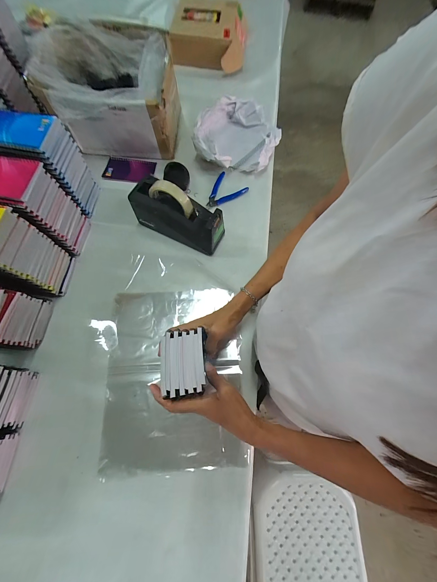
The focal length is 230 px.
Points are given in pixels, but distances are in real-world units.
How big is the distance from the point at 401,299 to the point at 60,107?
716mm

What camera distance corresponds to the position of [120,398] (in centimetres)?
44.5

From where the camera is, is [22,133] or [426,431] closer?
[426,431]

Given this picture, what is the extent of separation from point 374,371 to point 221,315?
250 mm

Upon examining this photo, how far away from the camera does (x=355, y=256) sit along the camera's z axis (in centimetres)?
19.8

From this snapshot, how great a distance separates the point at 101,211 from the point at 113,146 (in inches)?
7.05

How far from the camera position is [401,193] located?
0.172 metres

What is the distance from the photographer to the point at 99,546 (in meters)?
0.369

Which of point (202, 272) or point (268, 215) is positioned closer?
point (202, 272)

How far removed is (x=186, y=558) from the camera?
365 millimetres

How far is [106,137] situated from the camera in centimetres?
58.2

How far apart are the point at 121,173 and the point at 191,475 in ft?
2.301

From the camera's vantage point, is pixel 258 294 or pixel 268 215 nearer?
pixel 258 294

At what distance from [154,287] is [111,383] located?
0.209 metres

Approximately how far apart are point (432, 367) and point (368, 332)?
0.148 feet

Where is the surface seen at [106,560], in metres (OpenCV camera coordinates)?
(-0.175, 0.422, 0.363)

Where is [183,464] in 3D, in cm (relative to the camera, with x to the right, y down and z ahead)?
(-6.2, 30.5, 40.6)

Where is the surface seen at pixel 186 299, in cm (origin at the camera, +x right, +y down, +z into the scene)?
(-7.0, 1.9, 51.0)

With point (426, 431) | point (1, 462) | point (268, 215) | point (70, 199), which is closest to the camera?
point (426, 431)

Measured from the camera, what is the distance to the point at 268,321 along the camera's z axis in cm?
31.6

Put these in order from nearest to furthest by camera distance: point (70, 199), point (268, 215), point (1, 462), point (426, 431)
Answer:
point (426, 431), point (1, 462), point (70, 199), point (268, 215)

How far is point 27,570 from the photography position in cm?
35.8

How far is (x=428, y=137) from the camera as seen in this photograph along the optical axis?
0.501ft
